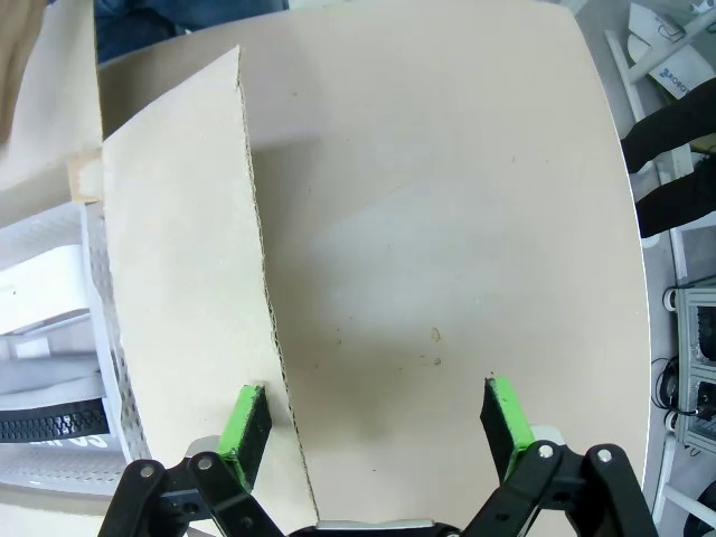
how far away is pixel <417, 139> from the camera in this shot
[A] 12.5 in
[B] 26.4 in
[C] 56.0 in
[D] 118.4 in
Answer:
A
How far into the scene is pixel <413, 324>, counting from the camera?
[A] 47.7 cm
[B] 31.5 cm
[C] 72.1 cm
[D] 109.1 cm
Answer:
B
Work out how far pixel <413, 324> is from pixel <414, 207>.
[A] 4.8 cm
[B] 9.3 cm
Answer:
B
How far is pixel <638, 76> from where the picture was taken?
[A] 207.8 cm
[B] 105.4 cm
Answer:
B
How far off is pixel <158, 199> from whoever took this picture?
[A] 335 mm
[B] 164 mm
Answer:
B
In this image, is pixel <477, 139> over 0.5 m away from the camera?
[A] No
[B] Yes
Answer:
A
